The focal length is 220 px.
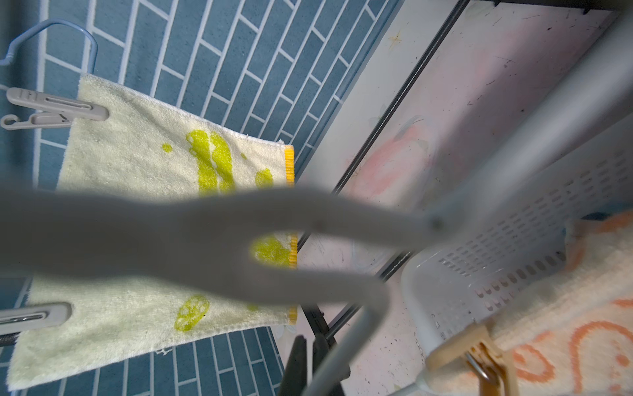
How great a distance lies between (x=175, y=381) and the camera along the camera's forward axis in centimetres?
46.1

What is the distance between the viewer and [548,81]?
261mm

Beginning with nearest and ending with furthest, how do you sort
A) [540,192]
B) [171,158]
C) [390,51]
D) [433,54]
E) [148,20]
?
1. [540,192]
2. [171,158]
3. [148,20]
4. [433,54]
5. [390,51]

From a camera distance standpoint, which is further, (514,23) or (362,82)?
(362,82)

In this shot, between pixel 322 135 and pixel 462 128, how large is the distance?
30.1 centimetres

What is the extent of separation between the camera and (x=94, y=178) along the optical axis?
20.4cm

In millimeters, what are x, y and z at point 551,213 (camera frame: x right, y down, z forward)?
(227, 1, 208)

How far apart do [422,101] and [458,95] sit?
5.3 centimetres

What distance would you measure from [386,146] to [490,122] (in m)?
0.148

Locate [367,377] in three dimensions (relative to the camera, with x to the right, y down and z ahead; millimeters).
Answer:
(95, 253, 364)

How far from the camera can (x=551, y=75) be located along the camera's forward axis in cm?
26.0

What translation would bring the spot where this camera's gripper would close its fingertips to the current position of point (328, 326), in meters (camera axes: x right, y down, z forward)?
(0.036, 0.158, 0.337)

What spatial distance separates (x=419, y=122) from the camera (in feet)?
1.198

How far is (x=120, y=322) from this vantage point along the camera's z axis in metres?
0.191

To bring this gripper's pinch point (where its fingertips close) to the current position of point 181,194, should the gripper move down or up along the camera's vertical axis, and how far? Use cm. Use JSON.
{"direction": "up", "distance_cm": 6.9}

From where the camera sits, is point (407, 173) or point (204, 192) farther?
point (407, 173)

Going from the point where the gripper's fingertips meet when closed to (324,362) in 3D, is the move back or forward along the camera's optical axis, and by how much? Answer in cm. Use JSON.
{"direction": "back", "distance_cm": 2.0}

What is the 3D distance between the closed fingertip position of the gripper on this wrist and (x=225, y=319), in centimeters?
18.8

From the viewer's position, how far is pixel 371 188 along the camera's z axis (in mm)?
412

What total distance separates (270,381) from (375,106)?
0.639 meters

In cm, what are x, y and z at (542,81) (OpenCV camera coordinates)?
(27.8, -14.6, 26.5)

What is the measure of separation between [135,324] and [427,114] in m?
0.451

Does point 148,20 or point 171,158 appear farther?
point 148,20

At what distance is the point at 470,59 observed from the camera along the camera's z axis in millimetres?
323

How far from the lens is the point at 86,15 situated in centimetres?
28.0

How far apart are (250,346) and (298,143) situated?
510 millimetres

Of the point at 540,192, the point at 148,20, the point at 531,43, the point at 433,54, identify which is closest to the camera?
the point at 540,192
